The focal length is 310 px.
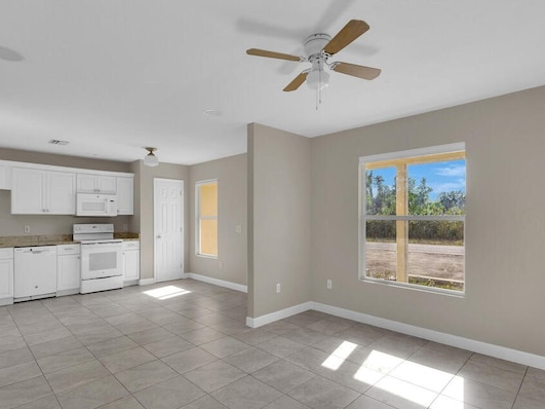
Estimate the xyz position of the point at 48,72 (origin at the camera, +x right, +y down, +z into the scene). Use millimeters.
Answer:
(-1848, -1082, 2603)

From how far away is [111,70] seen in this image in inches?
102

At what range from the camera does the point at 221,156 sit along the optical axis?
6184 millimetres

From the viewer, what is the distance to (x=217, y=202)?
21.2ft

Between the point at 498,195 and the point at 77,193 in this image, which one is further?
the point at 77,193

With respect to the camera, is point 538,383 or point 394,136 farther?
point 394,136

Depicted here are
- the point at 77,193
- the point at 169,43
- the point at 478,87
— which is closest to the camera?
the point at 169,43

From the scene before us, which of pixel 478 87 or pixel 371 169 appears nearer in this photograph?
pixel 478 87

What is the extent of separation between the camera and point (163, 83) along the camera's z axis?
9.34ft

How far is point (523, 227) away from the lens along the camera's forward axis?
2.99 m

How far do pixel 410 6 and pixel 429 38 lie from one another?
422 millimetres

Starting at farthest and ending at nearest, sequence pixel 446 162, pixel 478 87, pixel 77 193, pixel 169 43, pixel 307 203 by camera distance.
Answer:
pixel 77 193
pixel 307 203
pixel 446 162
pixel 478 87
pixel 169 43

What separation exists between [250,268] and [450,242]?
2341mm

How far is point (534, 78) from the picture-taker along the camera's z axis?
2800 mm

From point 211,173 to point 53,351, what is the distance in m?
4.17

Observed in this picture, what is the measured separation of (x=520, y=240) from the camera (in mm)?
2999

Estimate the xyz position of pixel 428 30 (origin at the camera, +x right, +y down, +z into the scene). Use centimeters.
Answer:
(100, -111, 208)

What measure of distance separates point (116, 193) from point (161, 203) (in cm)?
89

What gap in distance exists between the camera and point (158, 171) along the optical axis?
668 cm

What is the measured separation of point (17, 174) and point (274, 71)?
16.6 feet

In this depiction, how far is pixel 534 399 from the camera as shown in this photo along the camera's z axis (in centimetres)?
233

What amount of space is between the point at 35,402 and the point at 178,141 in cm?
366

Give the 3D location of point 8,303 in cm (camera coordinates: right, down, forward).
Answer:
(-420, 158, 483)
